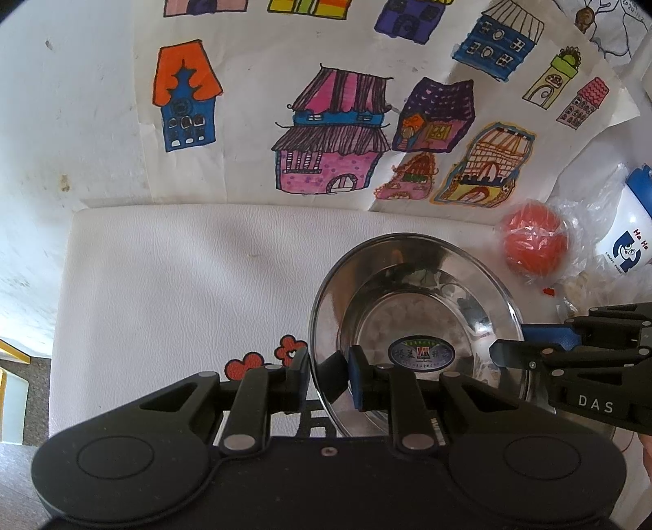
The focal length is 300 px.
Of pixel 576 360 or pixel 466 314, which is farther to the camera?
pixel 466 314

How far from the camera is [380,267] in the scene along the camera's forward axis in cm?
19.1

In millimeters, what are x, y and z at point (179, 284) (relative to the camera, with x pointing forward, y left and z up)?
(188, 101, -3)

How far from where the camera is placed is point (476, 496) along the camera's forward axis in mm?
41

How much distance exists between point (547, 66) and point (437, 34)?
0.096 m

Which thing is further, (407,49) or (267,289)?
(267,289)

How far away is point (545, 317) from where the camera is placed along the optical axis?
0.253 meters

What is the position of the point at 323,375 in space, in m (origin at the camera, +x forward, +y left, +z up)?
(0.143, 0.003, -0.046)

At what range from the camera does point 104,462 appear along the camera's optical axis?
0.138ft

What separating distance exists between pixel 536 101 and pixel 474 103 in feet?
0.196

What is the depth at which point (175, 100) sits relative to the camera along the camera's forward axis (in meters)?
0.143

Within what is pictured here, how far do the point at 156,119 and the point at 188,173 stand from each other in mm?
53

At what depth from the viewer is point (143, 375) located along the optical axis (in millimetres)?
155

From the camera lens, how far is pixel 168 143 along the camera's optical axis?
0.169 meters

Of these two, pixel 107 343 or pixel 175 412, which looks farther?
pixel 107 343

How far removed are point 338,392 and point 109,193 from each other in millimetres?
227

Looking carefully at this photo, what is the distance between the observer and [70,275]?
16.6 centimetres

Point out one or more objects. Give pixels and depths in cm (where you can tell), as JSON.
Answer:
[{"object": "white mat", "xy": [183, 294], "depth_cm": 18.6}, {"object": "red ball", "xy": [534, 248], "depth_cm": 22.9}, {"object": "steel bowl", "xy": [415, 321], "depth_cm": 19.3}, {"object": "white cup", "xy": [628, 241]}]
